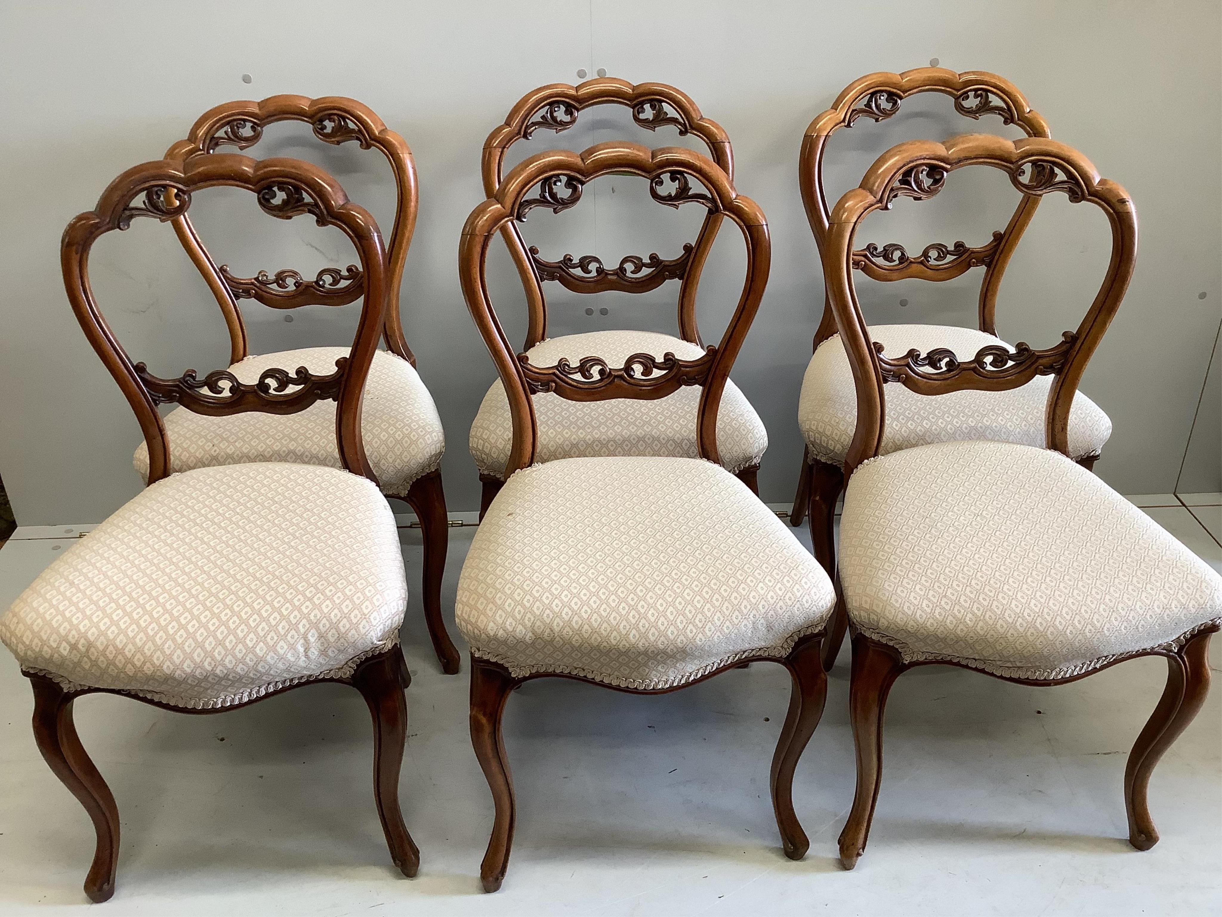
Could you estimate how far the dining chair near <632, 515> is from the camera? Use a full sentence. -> The depth of the dining chair near <632, 515> is 148 cm.
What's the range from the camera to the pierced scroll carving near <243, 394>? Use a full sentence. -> Looking through the camera, the pierced scroll carving near <243, 394> is about 155 cm away.
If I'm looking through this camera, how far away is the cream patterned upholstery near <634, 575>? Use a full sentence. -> Along the camera's viewing axis, the cream patterned upholstery near <634, 575> is 138 cm out.
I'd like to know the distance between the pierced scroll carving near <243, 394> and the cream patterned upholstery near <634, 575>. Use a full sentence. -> The 3D distance between the pierced scroll carving near <243, 394> and the cream patterned upholstery near <634, 575> comes to 58 cm.
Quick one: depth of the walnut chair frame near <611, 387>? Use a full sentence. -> The distance between the lens and the walnut chair frame near <611, 387> is 158 cm.
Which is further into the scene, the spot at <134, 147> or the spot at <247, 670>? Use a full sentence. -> Given the spot at <134, 147> and the spot at <247, 670>, the farther one from the lens is the spot at <134, 147>.
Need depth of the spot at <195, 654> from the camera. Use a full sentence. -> The z-distance from the camera to the spot at <195, 654> is 132 cm.
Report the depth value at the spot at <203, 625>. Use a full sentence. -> Relative to the camera, the spot at <203, 625> sits at a depth of 134 cm.
